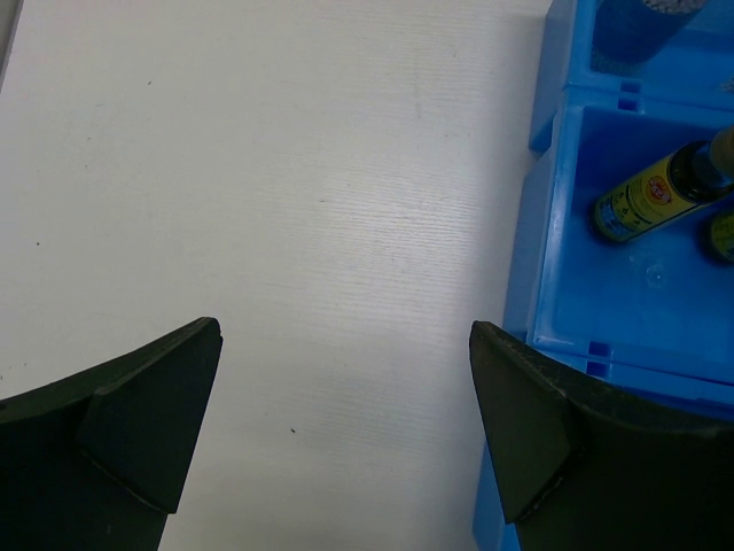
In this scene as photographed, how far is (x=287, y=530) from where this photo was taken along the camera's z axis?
33.7cm

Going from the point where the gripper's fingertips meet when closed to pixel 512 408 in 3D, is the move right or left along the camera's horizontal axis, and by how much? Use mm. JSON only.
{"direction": "right", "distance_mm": 42}

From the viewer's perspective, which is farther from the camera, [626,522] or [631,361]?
[631,361]

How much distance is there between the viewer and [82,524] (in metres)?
0.079

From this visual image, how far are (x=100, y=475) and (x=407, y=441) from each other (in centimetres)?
28.5

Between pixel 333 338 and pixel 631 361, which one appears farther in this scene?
pixel 333 338

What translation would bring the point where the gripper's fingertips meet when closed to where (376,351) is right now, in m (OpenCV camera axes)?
(0.020, 0.039, 0.202)

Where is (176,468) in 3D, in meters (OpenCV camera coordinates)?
(-0.048, 0.049, 0.117)

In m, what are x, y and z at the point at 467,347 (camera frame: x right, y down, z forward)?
(0.084, 0.052, 0.349)

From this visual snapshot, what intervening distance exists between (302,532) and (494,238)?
0.270 metres

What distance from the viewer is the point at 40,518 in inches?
2.76

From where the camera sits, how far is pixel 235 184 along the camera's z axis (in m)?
0.375

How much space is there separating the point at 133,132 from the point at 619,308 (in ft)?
1.396

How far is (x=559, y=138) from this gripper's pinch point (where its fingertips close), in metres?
0.188

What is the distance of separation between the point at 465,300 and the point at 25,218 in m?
0.376

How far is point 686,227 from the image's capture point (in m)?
0.351

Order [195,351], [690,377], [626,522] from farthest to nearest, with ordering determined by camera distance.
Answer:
[690,377]
[195,351]
[626,522]

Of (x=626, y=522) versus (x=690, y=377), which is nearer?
(x=626, y=522)

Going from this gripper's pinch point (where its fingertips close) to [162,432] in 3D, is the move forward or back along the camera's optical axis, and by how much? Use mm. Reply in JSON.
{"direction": "back", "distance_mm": 41}

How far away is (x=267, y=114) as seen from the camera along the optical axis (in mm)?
382

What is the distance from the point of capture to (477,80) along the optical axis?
1.238 feet

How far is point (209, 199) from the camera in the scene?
37.5 centimetres

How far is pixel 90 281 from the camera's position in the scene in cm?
37.0

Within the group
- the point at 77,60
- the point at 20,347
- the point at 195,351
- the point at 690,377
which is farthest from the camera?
the point at 77,60

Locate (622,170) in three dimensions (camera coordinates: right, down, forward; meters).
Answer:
(0.188, -0.078, 0.318)

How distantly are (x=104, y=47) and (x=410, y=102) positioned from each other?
278 mm

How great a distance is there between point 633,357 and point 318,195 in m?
0.249
